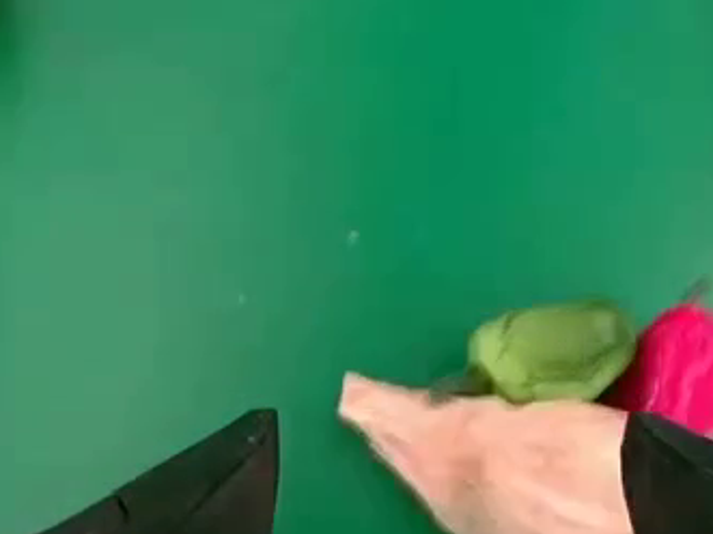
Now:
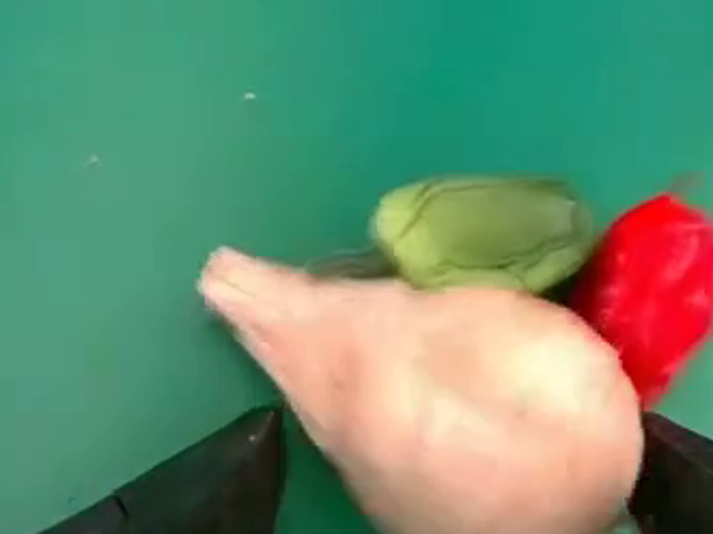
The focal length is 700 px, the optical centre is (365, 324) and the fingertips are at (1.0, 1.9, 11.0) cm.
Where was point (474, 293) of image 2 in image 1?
[561, 407]
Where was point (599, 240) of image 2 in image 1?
[640, 343]
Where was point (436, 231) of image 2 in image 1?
[522, 355]
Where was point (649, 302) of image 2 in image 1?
[684, 393]
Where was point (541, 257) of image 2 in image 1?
[600, 365]
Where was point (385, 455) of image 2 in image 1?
out of view
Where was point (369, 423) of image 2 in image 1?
[484, 513]
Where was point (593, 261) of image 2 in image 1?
[637, 361]
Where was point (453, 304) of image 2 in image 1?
[548, 418]
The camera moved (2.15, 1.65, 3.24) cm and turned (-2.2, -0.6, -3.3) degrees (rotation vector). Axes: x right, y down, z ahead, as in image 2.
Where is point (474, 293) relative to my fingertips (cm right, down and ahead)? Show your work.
Same point in image 1: (561, 407)
Lens distortion: small
Without the rotation = (561, 407) rotated by (2.2, 0.6, 3.3) degrees = (564, 391)
Parallax in y = 391 - 293 = 98 px
Pixels from centre = 391 - 324 = 67 px
Depth = (focal length * move down - pixels from centre * move ahead) / parallax = (700 * 1.65 - 67 * 3.24) / 98 = (1155 - 217.08) / 98 = 937.92 / 98 = 9.6 cm
Right of the camera = (x - centre x) * depth / focal length = (474 - 365) * 9.6 / 700 = 1.5 cm
Down from the camera = (y - centre y) * depth / focal length = (293 - 324) * 9.6 / 700 = -0.4 cm
Offset = (right, down, depth) - fingertips = (1.5, -0.4, 9.6) - (1.0, 1.9, 11.0) = (0.5, -2.3, -1.4) cm
If I closed now, would that point be between the fingertips? no
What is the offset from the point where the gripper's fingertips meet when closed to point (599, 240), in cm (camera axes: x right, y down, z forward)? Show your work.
Same point in image 1: (640, 343)
Lens distortion: small
Without the rotation = (640, 343) rotated by (2.2, 0.6, 3.3) degrees = (648, 332)
Parallax in y = 332 - 240 = 92 px
Pixels from centre = 332 - 324 = 8 px
Depth = (focal length * move down - pixels from centre * move ahead) / parallax = (700 * 1.65 - 8 * 3.24) / 92 = (1155 - 25.92) / 92 = 1129.08 / 92 = 12.3 cm
Right of the camera = (x - centre x) * depth / focal length = (599 - 365) * 12.3 / 700 = 4.1 cm
Down from the camera = (y - centre y) * depth / focal length = (240 - 324) * 12.3 / 700 = -1.5 cm
Offset = (right, down, depth) - fingertips = (4.1, -1.5, 12.3) - (1.0, 1.9, 11.0) = (3.1, -3.4, 1.3) cm
If I closed now, would that point be between the fingertips? no
